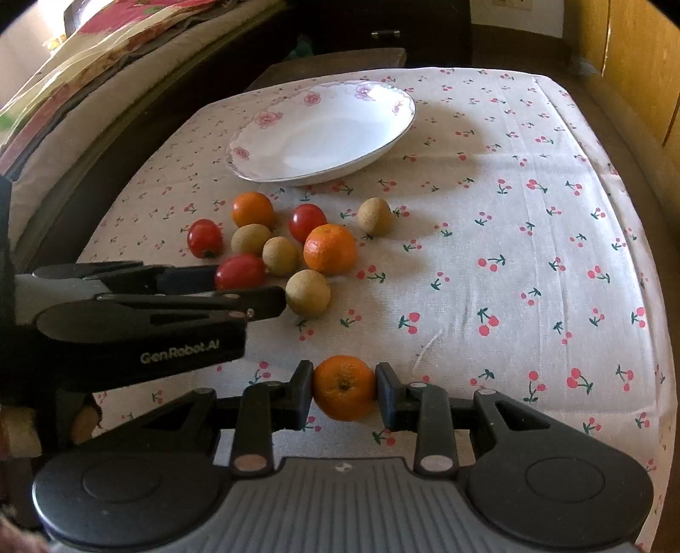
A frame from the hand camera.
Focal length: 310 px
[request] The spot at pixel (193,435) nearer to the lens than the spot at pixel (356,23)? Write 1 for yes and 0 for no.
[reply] 1
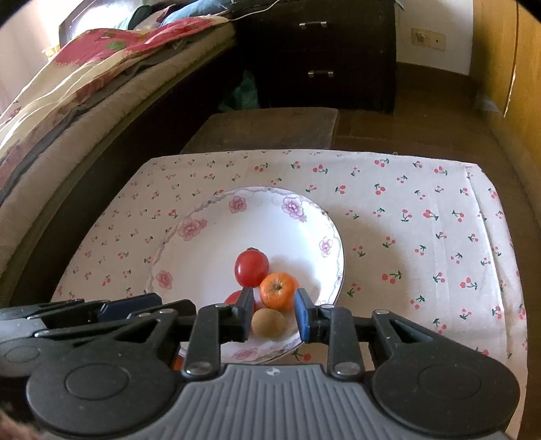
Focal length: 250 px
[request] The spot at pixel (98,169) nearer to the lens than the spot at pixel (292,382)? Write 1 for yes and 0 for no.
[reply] 0
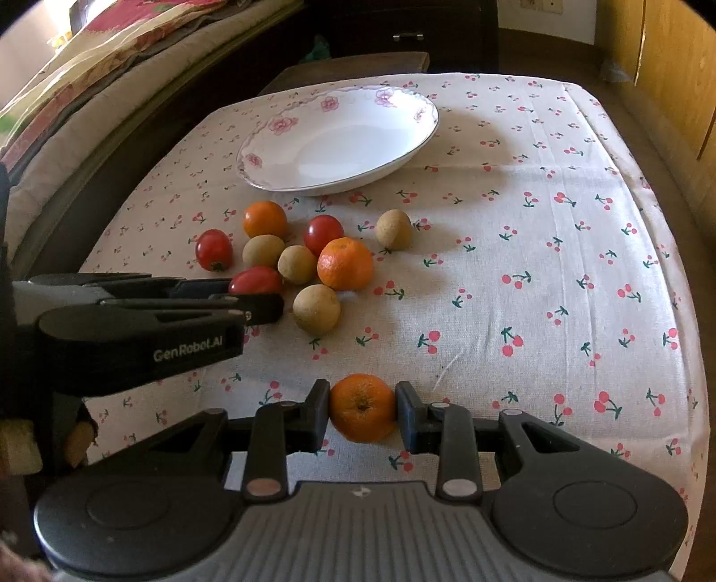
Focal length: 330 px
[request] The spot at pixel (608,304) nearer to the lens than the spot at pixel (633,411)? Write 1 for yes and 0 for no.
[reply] 0
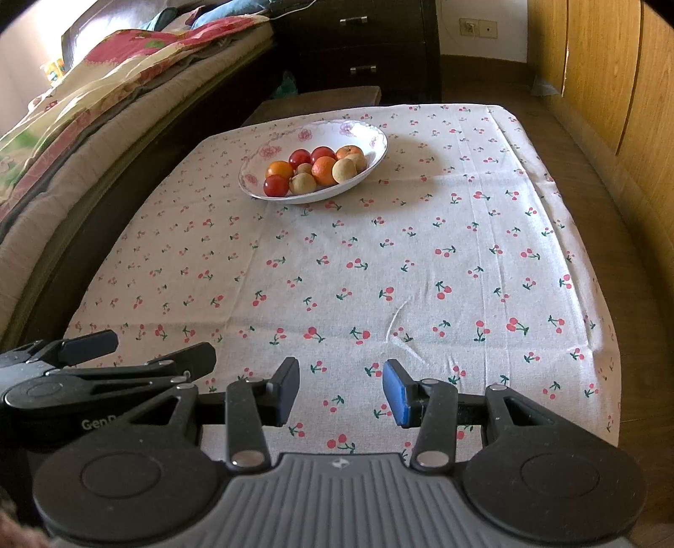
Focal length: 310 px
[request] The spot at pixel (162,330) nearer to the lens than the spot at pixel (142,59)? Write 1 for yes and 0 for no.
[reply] 1
